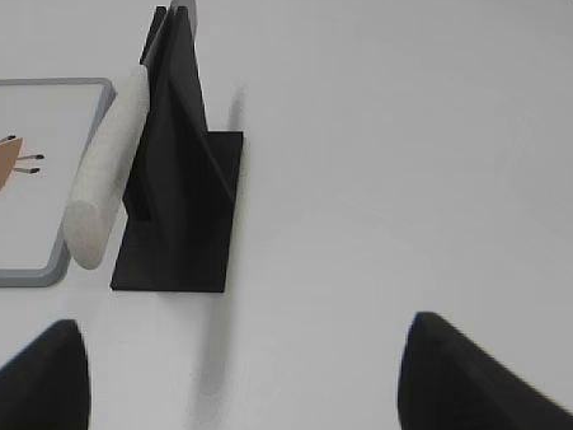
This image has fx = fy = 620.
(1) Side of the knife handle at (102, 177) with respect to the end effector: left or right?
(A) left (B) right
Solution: (A)
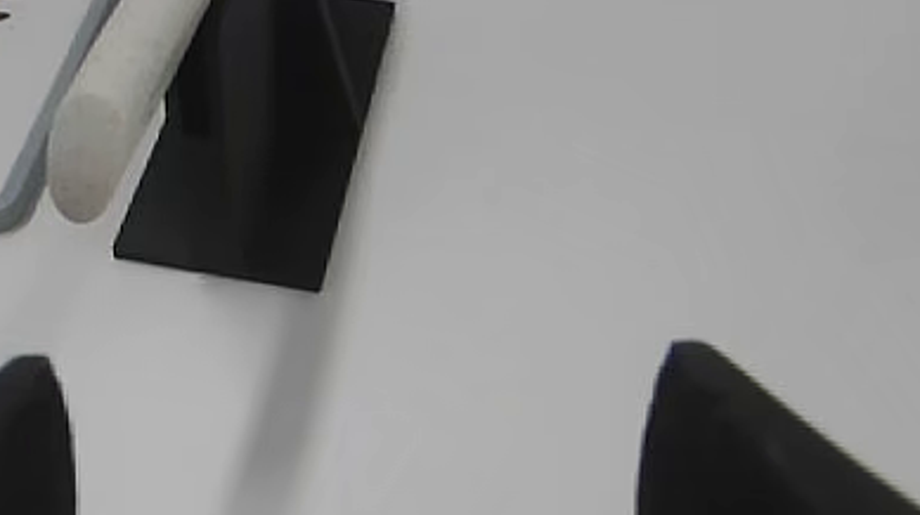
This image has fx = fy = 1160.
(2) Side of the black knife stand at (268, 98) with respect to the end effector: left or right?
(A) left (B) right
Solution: (A)
